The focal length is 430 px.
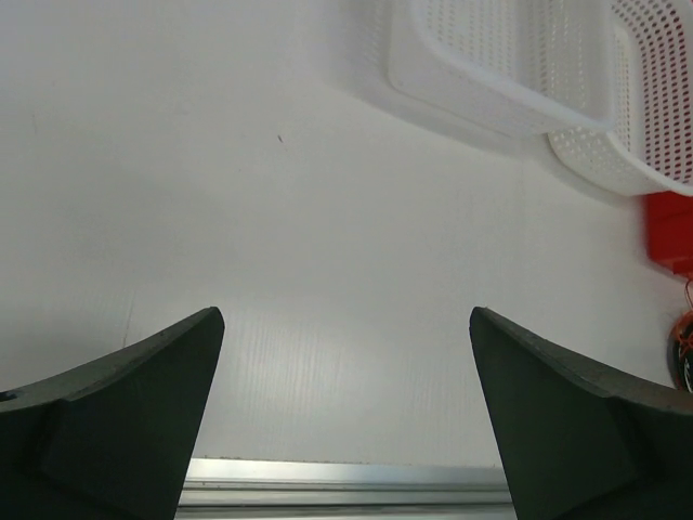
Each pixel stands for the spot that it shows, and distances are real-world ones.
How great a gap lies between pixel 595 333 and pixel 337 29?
46.6 centimetres

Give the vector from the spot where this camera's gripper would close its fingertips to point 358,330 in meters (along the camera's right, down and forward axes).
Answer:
(0.011, 0.041, 0.236)

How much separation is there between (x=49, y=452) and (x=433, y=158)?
0.445 meters

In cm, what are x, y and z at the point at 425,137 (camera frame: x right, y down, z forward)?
(8.2, -14.1, 46.1)

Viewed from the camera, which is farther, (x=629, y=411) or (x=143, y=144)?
(x=143, y=144)

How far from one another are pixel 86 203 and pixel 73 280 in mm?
57

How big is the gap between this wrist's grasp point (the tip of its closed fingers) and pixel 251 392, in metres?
0.217

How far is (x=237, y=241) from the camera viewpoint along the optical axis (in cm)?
35.2

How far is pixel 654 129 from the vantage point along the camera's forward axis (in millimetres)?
629

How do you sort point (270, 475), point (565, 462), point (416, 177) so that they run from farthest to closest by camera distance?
point (416, 177)
point (270, 475)
point (565, 462)

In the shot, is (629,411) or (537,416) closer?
(629,411)

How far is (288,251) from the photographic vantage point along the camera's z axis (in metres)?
0.370

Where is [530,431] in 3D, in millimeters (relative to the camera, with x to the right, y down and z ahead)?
(43, 39, 100)

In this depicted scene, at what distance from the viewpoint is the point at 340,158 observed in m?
0.410

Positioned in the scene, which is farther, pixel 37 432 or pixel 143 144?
pixel 143 144

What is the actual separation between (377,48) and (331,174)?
0.536 ft

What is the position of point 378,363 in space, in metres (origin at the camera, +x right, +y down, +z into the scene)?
(0.027, 0.088, 0.388)

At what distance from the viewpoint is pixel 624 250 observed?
584 millimetres

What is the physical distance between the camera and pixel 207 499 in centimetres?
30.7

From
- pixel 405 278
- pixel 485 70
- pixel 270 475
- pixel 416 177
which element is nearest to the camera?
pixel 270 475

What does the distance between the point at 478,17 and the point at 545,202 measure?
0.244 m

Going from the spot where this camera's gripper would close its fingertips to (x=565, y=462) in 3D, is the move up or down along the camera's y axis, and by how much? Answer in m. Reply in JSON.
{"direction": "down", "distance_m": 0.022}

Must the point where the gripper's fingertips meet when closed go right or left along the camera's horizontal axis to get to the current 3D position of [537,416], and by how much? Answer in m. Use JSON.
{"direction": "right", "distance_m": 0.044}

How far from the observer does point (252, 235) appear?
1.176 ft

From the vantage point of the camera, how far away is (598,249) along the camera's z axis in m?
0.559

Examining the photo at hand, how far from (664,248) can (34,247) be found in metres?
0.726

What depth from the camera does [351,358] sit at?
37.7 cm
